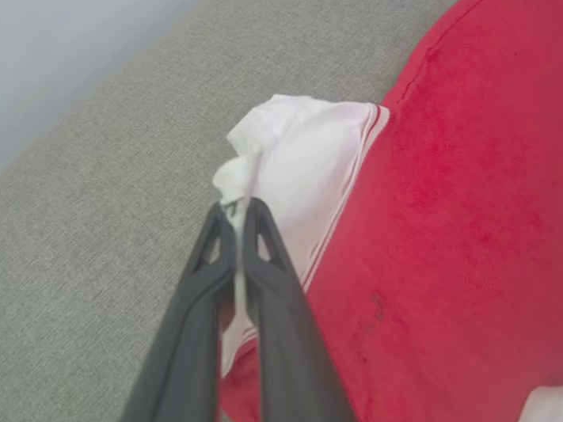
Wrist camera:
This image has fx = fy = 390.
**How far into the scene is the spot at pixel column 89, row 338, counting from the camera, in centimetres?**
23.1

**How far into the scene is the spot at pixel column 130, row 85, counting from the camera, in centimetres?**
31.9

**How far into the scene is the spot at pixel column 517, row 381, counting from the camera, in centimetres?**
21.0

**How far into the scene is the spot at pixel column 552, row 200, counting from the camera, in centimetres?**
24.4

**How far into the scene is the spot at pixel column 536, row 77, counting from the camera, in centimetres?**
27.5

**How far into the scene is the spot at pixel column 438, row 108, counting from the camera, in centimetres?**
27.1

